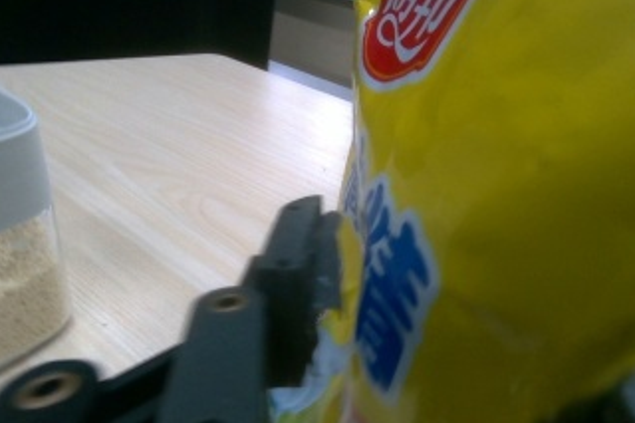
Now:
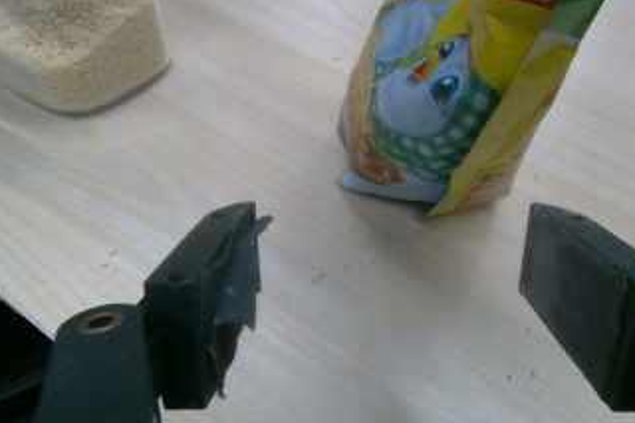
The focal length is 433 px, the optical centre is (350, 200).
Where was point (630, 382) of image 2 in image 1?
on the gripper
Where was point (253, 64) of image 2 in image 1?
[167, 327]
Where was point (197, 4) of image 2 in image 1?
[133, 245]
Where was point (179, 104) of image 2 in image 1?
hidden
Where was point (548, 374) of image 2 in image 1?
out of view
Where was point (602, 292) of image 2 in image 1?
on the gripper
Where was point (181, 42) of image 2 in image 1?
[95, 294]
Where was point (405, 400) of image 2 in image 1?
out of view
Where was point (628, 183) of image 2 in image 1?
out of view
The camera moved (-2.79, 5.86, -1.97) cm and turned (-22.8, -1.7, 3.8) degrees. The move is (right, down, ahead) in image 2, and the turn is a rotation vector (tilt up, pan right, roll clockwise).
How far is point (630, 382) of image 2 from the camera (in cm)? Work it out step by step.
In image 1: it moves with the camera, so can't triangulate
Estimated depth: about 7.1 cm
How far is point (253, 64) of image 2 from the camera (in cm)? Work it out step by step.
In image 1: (167, 327)
Lens distortion: small
With the camera's turn undone = (167, 327) rotated by (22.8, 1.7, -3.8) degrees = (192, 162)
Shift in y = 162 - 64 = 98 px
Pixels from centre = 162 - 200 = -38 px
Depth = (focal length * move down - pixels from centre * move ahead) / shift = (433 * 5.86 - (-38) * (-1.97)) / 98 = (2537.38 - 74.86) / 98 = 2462.52 / 98 = 25.1 cm
